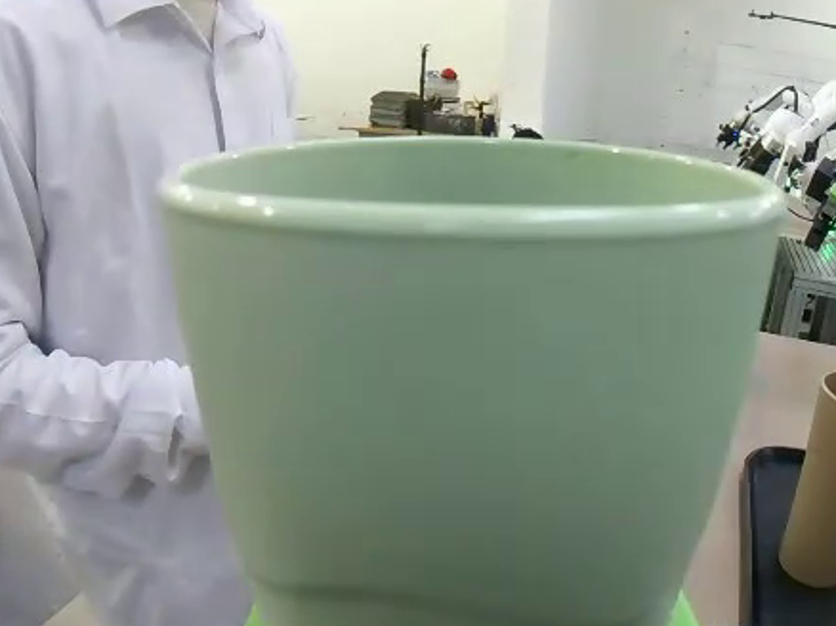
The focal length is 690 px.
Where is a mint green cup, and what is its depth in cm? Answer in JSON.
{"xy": [474, 350], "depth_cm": 5.7}
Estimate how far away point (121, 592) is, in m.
0.570
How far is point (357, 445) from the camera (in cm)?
6.3
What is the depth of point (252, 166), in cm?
9.0
